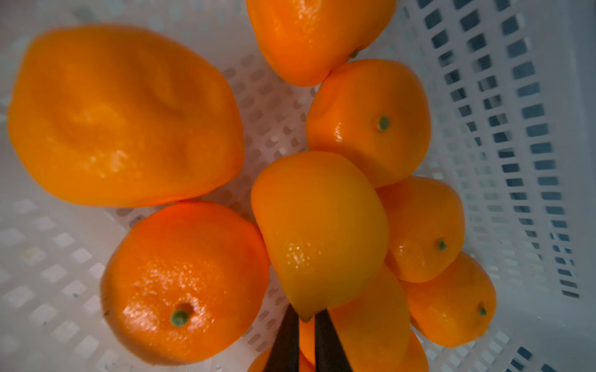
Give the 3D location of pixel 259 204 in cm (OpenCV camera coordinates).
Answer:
(-1.9, 0.6, 10.0)

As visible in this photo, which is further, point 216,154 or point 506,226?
point 506,226

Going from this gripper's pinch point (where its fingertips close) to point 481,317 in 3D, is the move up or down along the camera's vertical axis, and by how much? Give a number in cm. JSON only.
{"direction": "down", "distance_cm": 4.0}

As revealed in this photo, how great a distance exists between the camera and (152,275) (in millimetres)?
82

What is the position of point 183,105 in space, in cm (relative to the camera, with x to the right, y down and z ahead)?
(-3.6, -2.5, 6.5)

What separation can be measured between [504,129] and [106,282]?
0.686ft

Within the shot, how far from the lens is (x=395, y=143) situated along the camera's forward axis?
106 millimetres

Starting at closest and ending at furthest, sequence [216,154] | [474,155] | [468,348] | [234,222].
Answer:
[216,154]
[234,222]
[474,155]
[468,348]

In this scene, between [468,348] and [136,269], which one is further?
[468,348]

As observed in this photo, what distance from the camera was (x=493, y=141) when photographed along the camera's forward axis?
5.02 inches

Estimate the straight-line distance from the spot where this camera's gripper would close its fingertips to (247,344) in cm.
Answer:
9.1

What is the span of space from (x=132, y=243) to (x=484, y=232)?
0.235m

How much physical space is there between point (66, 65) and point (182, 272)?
0.069 m

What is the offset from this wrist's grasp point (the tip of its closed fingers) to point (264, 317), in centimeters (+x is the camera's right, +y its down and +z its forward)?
(-2.8, 3.9, 6.3)

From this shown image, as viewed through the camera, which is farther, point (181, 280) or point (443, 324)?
point (443, 324)

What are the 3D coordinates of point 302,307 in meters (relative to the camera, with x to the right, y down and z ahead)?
(0.001, 0.046, 0.087)

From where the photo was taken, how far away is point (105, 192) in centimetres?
6.3

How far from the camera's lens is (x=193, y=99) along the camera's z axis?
6.8cm

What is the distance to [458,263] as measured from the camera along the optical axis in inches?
6.51

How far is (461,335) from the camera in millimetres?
157

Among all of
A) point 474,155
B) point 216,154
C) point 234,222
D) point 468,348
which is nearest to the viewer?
point 216,154

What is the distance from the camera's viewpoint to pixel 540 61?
94 mm

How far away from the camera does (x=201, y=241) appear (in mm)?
89

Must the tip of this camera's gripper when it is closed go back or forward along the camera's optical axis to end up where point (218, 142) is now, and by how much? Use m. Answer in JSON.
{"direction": "back", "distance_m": 0.018}

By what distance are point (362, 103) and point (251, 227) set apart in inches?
3.10

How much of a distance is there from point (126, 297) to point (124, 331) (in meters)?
0.012

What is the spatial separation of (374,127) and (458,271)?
0.448 ft
